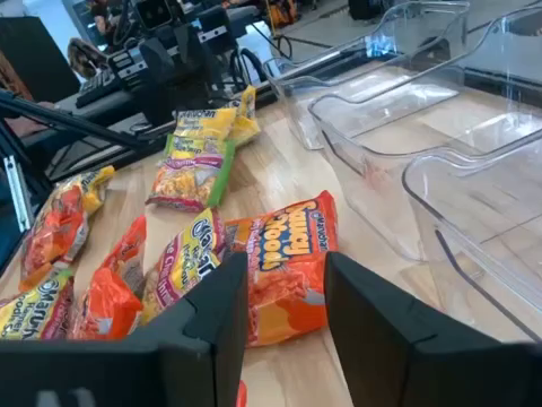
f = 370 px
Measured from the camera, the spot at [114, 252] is thirty-two centimetres away.
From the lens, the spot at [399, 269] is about twenty-nine centimetres away.
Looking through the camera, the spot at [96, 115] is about one hundred eight centimetres away.
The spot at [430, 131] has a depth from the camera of forty-five centimetres.
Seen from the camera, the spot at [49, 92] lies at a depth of three hundred thirteen centimetres.
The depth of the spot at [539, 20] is thirty-eight centimetres.
